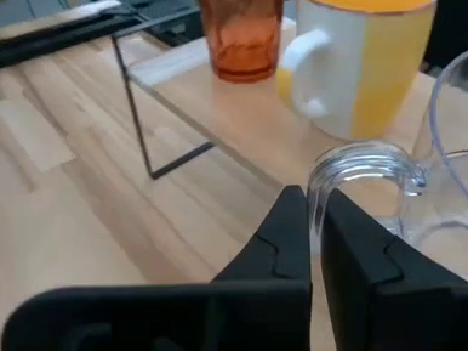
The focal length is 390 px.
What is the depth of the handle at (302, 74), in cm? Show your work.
True size ≈ 5.0 cm
Endpoints: (302, 114), (303, 34)
Size in the image = √((303 - 302)² + (114 - 34)²) = 80 px
Distance from the camera = focal length · true size / size in the image = 390 · 5.0 / 80 = 24.4 cm
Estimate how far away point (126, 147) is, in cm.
50.5
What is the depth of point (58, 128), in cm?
53.4
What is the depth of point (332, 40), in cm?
23.2
